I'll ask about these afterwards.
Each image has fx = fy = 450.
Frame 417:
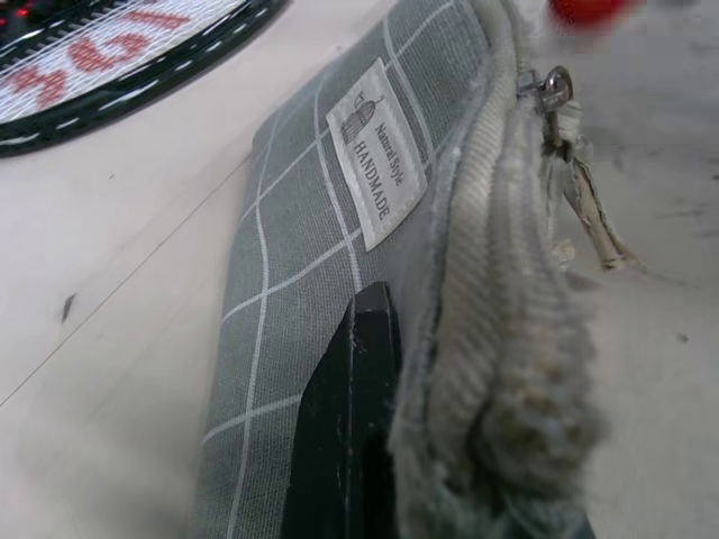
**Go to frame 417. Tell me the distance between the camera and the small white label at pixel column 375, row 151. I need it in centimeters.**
12.4

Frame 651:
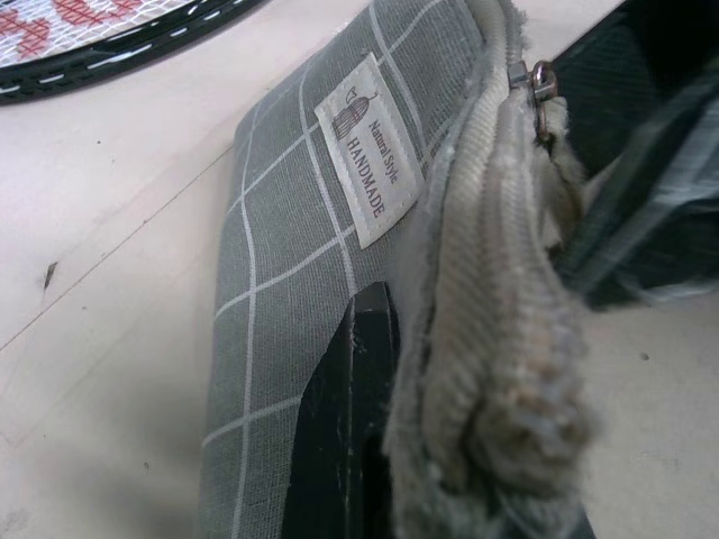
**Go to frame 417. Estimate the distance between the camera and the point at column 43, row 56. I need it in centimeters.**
39.4

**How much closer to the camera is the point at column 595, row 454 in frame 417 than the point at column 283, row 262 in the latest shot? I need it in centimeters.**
2.9

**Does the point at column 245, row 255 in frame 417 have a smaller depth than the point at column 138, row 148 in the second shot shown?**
Yes.

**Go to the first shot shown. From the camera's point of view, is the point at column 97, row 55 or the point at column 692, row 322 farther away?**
point at column 97, row 55

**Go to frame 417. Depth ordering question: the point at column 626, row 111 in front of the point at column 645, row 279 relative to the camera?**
No.

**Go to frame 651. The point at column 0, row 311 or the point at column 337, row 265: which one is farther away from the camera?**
point at column 0, row 311

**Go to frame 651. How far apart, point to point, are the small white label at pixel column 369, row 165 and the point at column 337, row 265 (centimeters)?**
2.8

